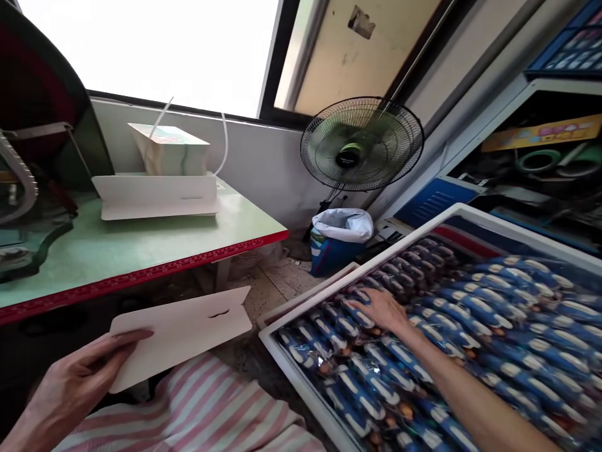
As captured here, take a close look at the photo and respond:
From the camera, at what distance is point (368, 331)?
2.077 feet

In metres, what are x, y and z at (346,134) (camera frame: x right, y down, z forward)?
(0.185, -0.512, 0.866)

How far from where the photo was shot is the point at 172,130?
564mm

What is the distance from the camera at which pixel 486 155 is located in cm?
100.0

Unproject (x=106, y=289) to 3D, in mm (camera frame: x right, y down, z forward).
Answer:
(-328, 142, 293)

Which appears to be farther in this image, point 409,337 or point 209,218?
point 209,218

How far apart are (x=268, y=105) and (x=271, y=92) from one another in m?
0.06

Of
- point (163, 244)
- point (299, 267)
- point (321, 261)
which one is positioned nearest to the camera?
point (163, 244)

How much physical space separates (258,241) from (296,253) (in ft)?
3.54

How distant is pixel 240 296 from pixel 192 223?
25.9 cm

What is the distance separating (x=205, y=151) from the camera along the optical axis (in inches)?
20.93

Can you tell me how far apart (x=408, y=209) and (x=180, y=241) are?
4.096 feet

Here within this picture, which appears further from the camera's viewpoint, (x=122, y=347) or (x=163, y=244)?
(x=163, y=244)

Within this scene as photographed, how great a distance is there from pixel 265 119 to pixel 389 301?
1.01 meters

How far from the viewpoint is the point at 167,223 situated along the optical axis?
0.44m

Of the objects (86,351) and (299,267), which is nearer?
(86,351)

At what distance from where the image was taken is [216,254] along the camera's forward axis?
1.385 ft

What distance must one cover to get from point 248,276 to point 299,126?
116.4cm

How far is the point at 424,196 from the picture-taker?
1198 millimetres

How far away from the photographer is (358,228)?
1.29 meters

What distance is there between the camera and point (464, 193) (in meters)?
1.06

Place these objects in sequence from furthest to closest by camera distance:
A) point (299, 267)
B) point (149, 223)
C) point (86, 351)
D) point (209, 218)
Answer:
point (299, 267)
point (209, 218)
point (149, 223)
point (86, 351)

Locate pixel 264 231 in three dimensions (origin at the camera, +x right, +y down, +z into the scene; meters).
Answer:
(-0.098, 0.020, 0.502)
